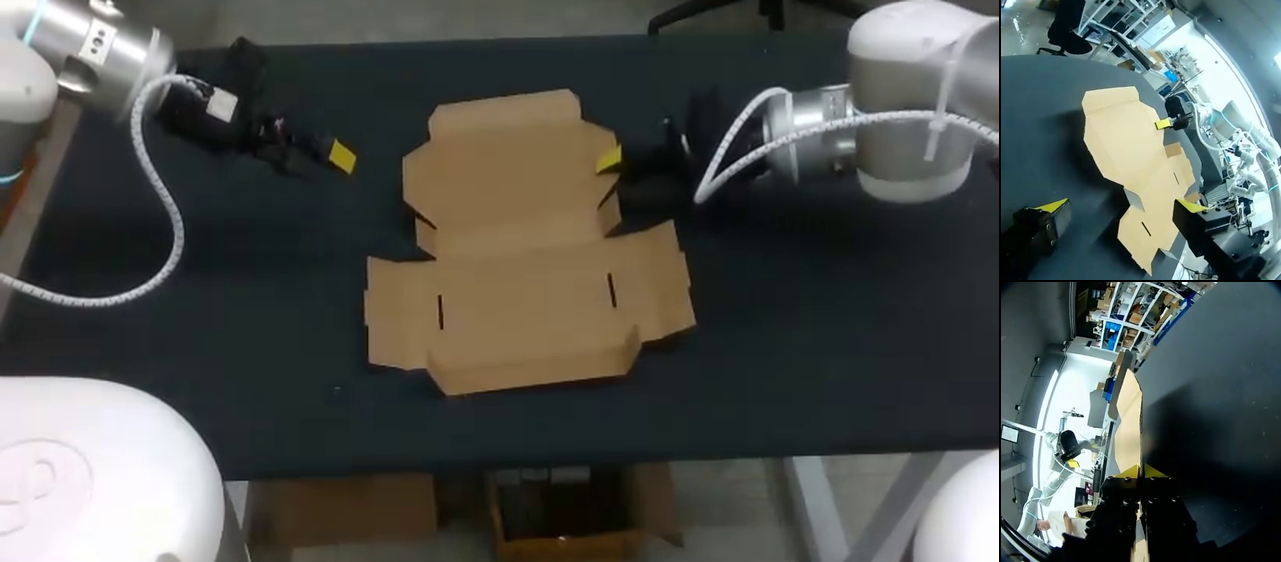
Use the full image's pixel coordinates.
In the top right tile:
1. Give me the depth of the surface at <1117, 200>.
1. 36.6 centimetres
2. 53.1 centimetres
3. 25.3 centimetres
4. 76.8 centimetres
3.
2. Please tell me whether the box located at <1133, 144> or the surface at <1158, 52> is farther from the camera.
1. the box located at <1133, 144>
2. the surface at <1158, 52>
2.
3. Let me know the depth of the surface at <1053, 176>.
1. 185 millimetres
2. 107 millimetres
1.
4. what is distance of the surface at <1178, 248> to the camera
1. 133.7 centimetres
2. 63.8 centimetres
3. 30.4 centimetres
3.
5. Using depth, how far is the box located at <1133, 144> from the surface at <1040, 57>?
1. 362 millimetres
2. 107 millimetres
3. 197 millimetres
1.
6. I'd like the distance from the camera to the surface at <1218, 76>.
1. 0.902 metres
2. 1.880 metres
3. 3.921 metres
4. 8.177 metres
3.
